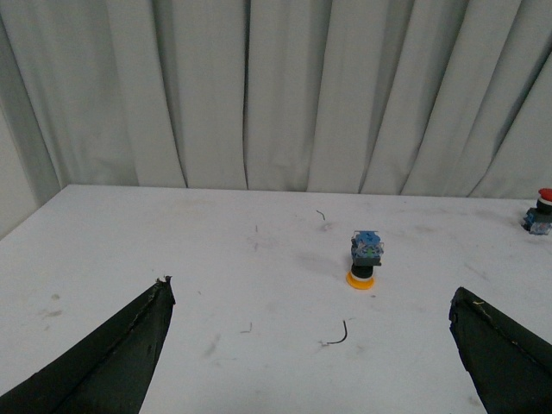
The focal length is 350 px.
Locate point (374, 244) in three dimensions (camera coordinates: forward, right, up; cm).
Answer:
(43.1, 12.3, -4.1)

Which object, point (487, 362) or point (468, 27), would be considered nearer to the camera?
point (487, 362)

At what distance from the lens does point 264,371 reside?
1.171 feet

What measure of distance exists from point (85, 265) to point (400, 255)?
472 mm

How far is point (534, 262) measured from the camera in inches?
20.97

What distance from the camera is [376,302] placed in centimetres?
44.9

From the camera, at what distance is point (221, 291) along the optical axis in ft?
1.491

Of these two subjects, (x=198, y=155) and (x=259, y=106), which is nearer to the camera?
(x=259, y=106)

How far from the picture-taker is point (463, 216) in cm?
64.7

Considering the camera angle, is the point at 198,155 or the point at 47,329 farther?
the point at 198,155

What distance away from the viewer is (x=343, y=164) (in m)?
0.655

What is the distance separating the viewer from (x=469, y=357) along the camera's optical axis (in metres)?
0.091

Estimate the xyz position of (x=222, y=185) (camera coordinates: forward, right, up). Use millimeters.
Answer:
(695, -108, 53)

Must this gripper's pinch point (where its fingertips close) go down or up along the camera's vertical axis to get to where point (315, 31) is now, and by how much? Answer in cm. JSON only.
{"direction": "up", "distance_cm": 29.5}

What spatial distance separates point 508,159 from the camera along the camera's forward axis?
0.643 m

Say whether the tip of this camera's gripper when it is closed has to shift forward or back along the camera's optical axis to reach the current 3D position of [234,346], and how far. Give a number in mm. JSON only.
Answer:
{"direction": "forward", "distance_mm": 280}

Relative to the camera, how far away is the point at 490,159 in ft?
2.124

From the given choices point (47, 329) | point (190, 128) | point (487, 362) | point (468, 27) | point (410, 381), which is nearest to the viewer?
point (487, 362)

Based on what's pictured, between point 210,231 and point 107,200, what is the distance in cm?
23.1

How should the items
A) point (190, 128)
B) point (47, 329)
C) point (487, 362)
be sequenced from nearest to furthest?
point (487, 362)
point (47, 329)
point (190, 128)

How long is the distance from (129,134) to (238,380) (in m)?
0.465

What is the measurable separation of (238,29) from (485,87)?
40.1cm

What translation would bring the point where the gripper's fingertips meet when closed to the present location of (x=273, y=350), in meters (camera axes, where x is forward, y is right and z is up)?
(0.277, -0.012, -0.132)

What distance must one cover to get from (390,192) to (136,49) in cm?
52.7

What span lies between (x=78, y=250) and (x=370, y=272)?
0.434 metres

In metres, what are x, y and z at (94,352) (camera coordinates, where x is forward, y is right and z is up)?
(0.069, -0.037, -0.028)

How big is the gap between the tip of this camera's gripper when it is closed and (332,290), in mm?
378
